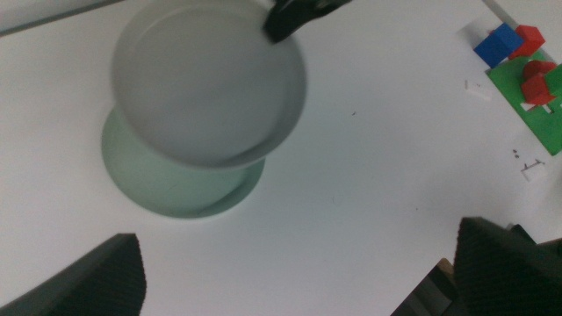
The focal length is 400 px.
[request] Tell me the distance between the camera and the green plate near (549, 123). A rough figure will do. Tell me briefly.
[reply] I'd say 70 cm.
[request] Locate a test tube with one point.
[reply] I don't see the test tube anywhere in the frame.
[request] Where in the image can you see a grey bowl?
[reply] (206, 83)
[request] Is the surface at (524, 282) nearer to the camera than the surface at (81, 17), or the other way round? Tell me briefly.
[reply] The surface at (524, 282) is closer to the camera.
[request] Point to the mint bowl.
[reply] (158, 189)
